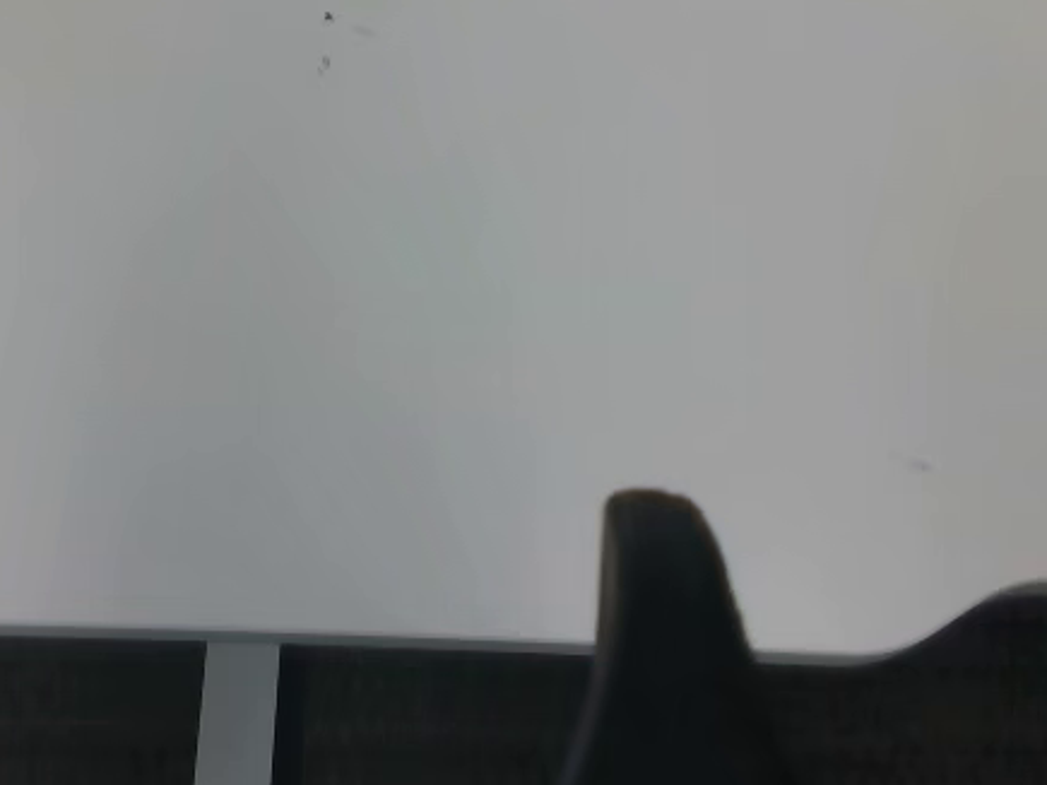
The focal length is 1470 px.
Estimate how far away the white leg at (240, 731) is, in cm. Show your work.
True span ≈ 6.0 cm
Edges: (200, 729), (272, 734)
Apparent span = √((272 − 200)² + (734 − 729)²) = 72 px
Distance = focal length × true span / apparent span = 1470 × 6.0 / 72 = 122.5 cm
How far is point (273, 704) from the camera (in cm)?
122.4
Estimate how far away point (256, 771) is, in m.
1.198
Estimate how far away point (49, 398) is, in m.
0.500
